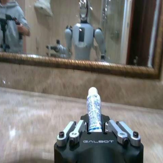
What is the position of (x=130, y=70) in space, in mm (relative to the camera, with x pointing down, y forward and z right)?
(-44, 590, 268)

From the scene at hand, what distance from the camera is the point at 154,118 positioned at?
1.682ft

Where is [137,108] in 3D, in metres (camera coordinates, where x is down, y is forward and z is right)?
(0.115, 0.600, 0.318)

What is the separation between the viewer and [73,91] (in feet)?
2.20

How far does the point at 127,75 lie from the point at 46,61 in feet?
1.56

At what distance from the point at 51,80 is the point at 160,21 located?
25.48 inches

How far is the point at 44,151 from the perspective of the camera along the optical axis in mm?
320

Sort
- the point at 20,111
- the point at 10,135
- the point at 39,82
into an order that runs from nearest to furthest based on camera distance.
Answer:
the point at 10,135 < the point at 20,111 < the point at 39,82

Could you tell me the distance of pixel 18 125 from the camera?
1.367 ft

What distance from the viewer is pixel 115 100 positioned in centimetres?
63.0

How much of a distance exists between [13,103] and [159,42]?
31.32 inches

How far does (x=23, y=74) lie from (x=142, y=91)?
721 millimetres

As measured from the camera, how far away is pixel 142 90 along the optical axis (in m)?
0.60

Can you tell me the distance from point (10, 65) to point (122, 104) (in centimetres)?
70.5

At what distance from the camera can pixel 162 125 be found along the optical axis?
463mm

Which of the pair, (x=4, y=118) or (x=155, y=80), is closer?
(x=4, y=118)

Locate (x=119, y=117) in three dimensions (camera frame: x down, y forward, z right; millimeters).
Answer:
(125, 507, 180)

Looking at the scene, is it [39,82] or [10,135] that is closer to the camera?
[10,135]

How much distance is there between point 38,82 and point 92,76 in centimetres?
33.8

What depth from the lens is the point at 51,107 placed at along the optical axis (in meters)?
0.56

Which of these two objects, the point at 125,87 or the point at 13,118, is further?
the point at 125,87

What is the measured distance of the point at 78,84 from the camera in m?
0.66

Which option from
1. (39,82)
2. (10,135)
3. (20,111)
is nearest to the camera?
(10,135)
